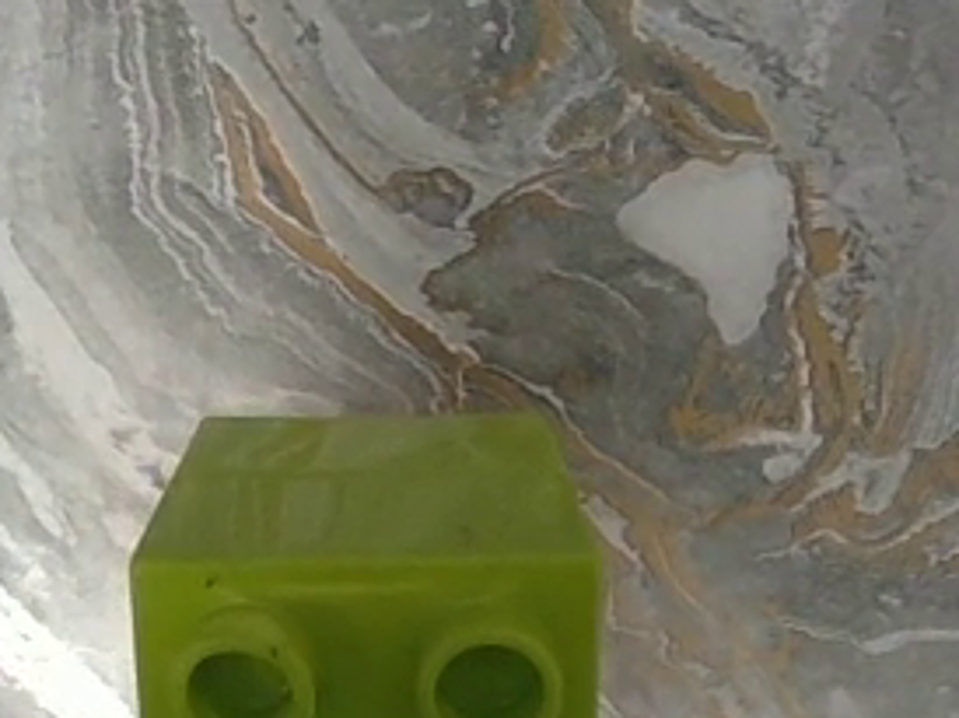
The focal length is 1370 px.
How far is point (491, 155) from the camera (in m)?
0.156
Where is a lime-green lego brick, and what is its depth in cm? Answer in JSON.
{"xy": [362, 593], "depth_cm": 8.9}
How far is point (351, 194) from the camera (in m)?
0.158
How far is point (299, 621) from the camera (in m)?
0.089
